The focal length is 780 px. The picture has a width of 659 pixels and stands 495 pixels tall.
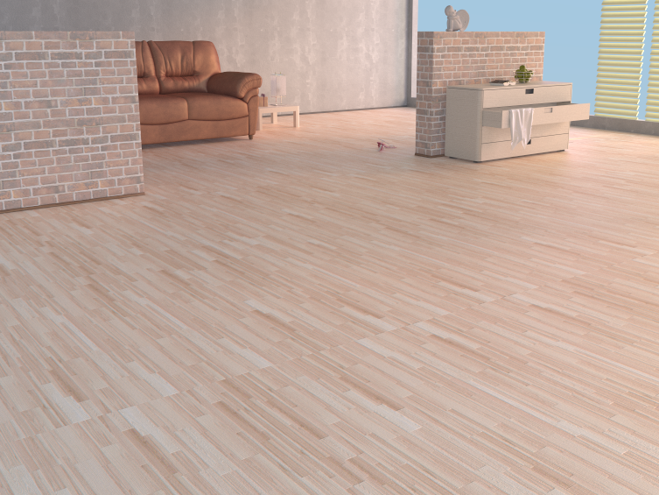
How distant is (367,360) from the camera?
102 inches

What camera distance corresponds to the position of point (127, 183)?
5.10 meters

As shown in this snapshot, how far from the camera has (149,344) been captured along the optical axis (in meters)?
2.73

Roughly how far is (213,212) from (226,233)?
519mm

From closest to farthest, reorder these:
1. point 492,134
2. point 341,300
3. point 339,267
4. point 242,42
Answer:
point 341,300 → point 339,267 → point 492,134 → point 242,42

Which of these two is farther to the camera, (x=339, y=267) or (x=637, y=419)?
(x=339, y=267)

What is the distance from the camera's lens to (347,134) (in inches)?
320

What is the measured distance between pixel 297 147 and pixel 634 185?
3093mm

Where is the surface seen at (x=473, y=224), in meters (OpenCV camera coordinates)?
(0.81, -0.13, 4.34)

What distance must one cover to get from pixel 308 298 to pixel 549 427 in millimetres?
1284

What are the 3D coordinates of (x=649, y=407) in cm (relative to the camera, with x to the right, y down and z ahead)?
(93, 46, 224)

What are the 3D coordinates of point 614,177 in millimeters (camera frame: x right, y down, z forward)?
(2126, -521, 5699)

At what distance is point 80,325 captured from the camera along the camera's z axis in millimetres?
2917

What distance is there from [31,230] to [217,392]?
2367 mm

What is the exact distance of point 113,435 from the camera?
2.13 m

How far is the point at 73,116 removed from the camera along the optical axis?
15.8 feet

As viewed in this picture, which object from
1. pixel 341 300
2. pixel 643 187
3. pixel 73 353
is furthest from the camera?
pixel 643 187

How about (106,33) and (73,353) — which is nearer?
(73,353)

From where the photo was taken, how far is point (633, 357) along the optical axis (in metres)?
2.58

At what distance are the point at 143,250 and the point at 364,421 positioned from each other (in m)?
2.05

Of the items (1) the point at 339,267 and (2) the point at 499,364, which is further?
(1) the point at 339,267

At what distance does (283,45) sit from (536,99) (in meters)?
4.13

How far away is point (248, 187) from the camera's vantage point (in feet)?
17.8
